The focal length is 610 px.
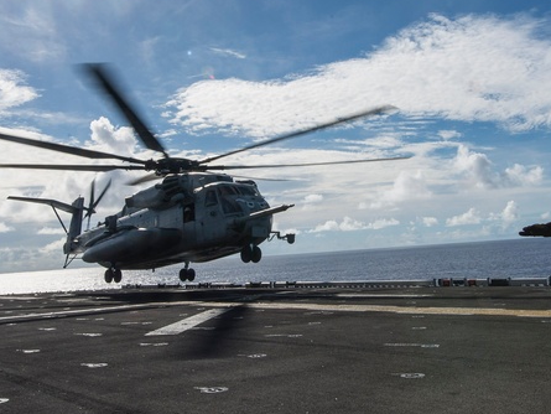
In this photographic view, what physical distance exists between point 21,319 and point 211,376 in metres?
18.5

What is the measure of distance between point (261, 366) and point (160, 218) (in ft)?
78.5

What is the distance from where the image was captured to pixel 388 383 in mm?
8311

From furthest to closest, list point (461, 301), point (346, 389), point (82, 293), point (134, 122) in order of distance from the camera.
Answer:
point (82, 293) > point (134, 122) > point (461, 301) > point (346, 389)

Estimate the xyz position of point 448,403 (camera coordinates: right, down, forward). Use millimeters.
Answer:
(2000, 2249, 7007)

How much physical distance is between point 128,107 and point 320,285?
1994cm

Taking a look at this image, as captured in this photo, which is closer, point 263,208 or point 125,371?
point 125,371

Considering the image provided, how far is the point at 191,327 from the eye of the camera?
17568mm

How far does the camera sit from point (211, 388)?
28.4 feet

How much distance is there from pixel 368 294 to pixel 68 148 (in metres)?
14.5

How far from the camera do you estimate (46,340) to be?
16605 millimetres

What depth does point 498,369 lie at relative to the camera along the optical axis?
28.7 ft

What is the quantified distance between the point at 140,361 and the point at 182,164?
2228cm

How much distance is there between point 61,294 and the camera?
175ft

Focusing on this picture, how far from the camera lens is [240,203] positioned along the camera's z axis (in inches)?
1278

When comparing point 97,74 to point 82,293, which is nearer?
point 97,74

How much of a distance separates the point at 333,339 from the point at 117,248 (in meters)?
24.2

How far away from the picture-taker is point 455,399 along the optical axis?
23.5ft

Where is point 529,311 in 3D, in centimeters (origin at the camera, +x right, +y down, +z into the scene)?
(686, 281, 1622)

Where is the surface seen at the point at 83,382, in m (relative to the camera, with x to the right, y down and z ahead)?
(-2.94, 2.68, 9.61)

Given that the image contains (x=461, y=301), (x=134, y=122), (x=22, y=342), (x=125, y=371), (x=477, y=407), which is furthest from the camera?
(x=134, y=122)

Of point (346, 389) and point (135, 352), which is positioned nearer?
point (346, 389)

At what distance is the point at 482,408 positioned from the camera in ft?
21.9
